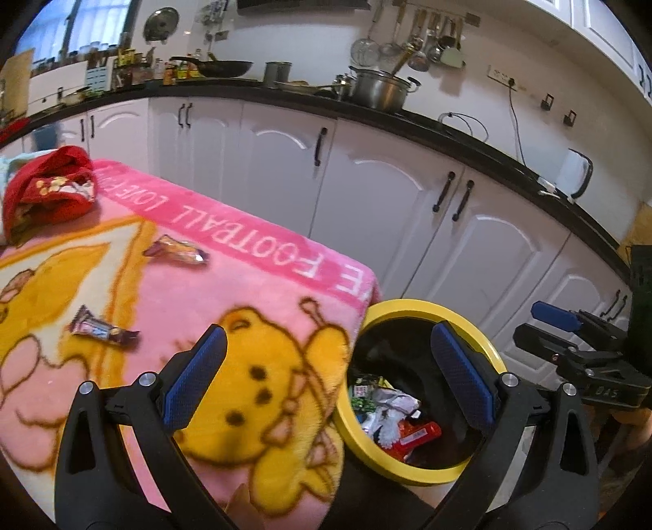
1. How far does pixel column 368, row 90 lie from the point of view of this shot? [centimeters]
Pixel column 368, row 90 lies at roughly 81.9 centimetres from the camera.
2. How far would I have to move to get from pixel column 470, row 249 to pixel column 357, row 236 in a straight line? [centimeters]
The direct distance between pixel column 470, row 249 and pixel column 357, row 236 works out to 36.8 centimetres.
3. Tell me the distance from the viewpoint to pixel column 276, row 414. [centimeters]
Along the camera's viewing axis, pixel column 276, row 414 is 15.8 centimetres out.
4. Distance of pixel column 280, row 173 from the lens? [centimeters]
The distance between the lens and pixel column 280, row 173 is 84.5 centimetres.
5. What depth does the camera see pixel column 270, row 159 at? [centimeters]
Seen from the camera, pixel column 270, row 159 lies at a depth of 83.6 centimetres.
6. Tell me how far into the scene pixel column 413, row 283 sits, measured from the camera. [centimeters]
The z-distance from the camera to pixel column 413, row 283 is 80.6 centimetres.
